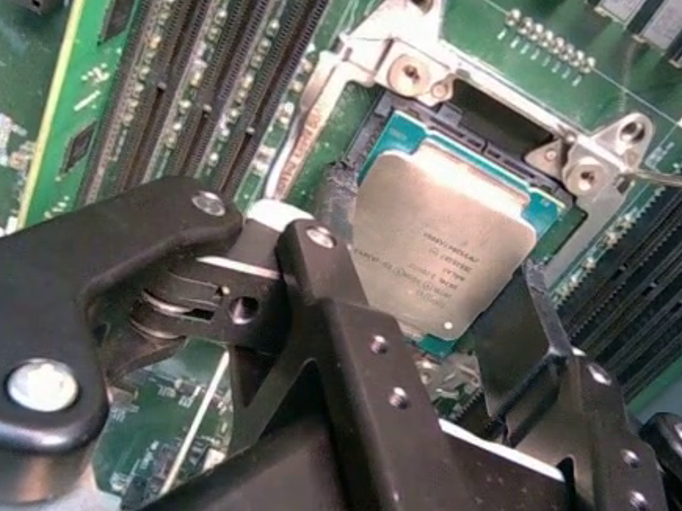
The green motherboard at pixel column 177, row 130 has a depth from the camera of 14 cm.
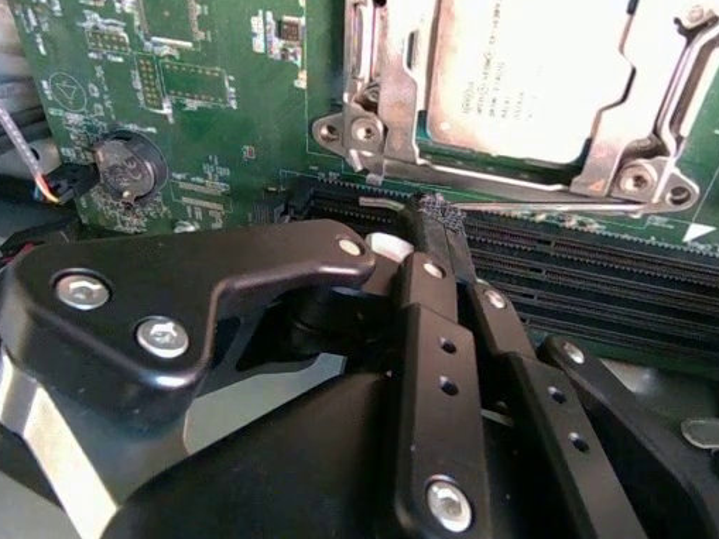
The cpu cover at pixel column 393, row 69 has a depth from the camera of 13 cm.
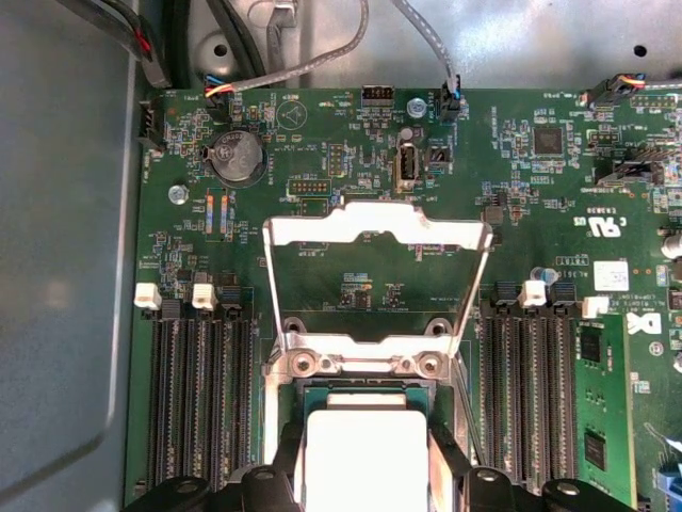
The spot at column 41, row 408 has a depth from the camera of 12 cm.
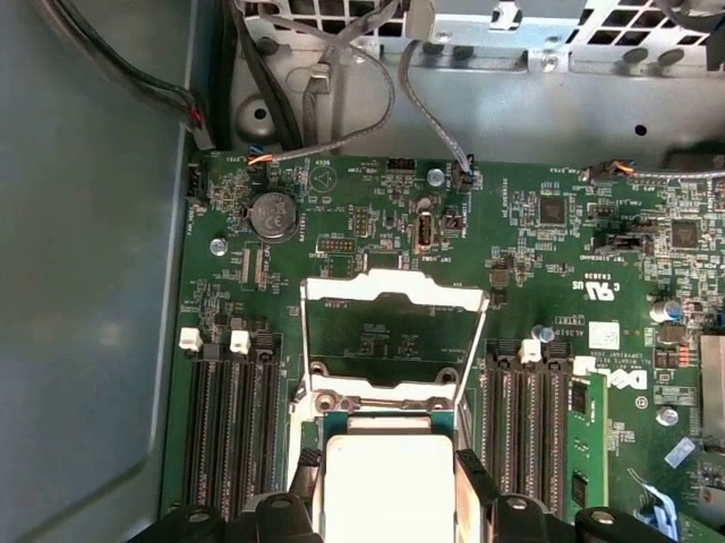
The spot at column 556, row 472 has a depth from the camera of 18 cm.
